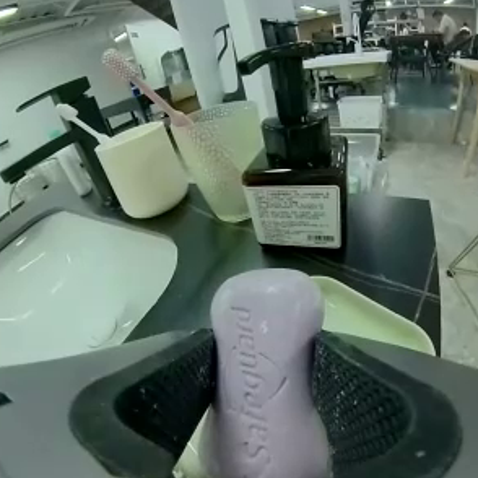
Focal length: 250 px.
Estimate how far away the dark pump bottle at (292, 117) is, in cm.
16.1
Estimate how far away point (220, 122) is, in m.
0.18
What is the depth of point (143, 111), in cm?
257.8
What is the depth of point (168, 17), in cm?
355.8
